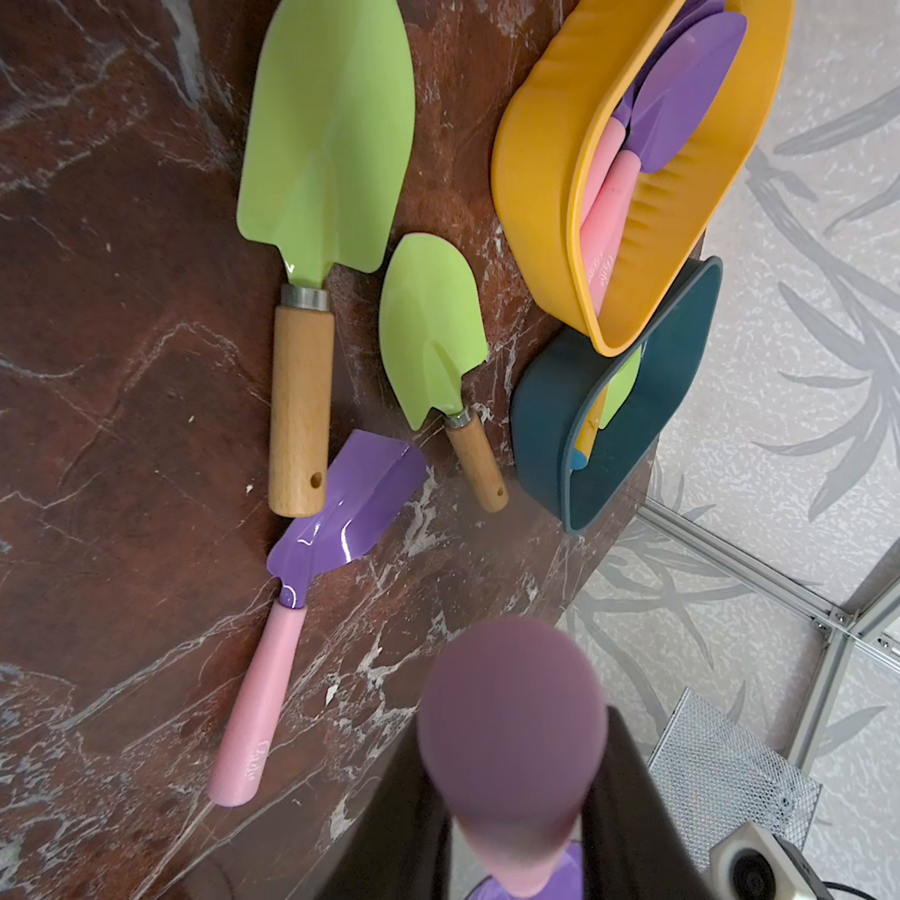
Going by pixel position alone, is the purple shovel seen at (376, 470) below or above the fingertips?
above
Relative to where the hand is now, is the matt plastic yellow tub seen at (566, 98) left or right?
right
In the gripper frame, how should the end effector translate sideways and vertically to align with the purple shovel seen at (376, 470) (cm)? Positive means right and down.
-7.3, 4.3
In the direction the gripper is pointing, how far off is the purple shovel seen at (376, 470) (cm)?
17.1
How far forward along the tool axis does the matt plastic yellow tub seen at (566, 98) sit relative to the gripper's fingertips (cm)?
20.5
